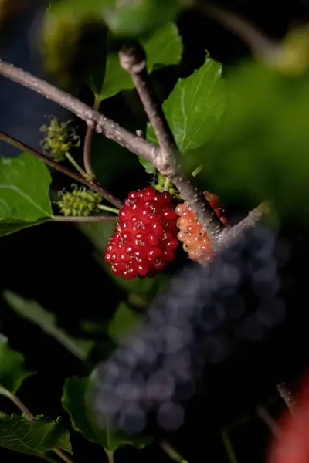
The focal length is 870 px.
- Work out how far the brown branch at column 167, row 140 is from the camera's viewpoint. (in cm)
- 18.1 cm.
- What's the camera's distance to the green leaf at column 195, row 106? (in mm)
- 232 mm.
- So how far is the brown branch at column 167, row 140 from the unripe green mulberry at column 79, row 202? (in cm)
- 5.8 cm.
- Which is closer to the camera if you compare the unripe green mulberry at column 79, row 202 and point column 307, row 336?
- Point column 307, row 336.
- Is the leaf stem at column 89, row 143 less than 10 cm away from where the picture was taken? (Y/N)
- N.
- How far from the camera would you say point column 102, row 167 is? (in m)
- 0.295 m.
